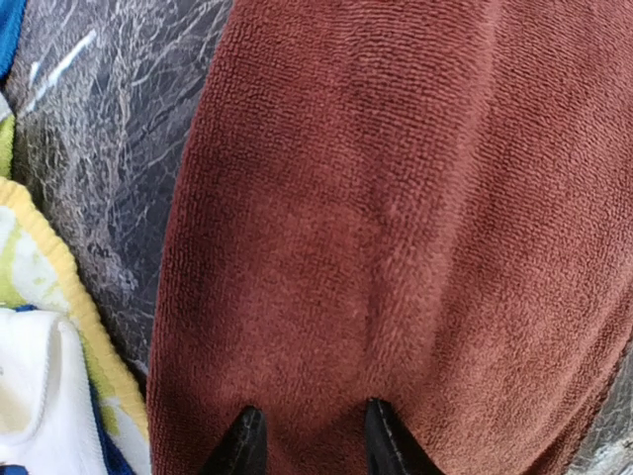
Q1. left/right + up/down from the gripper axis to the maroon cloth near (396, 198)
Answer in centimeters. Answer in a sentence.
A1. The in-plane displacement from the gripper axis to the maroon cloth near (396, 198) amounts to 1.8 centimeters to the right and 6.5 centimeters up.

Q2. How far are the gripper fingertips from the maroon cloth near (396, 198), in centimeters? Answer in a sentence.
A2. The maroon cloth near (396, 198) is located 6.8 centimeters from the end effector's fingertips.

